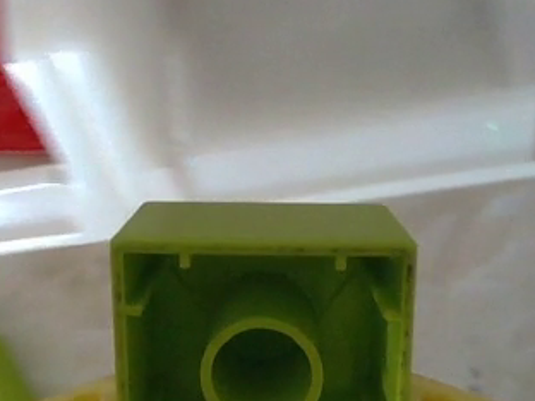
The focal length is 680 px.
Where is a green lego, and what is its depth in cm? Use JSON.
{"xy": [263, 317], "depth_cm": 7.1}
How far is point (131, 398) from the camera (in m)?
0.073
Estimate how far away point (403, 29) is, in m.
0.205
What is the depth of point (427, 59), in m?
0.203
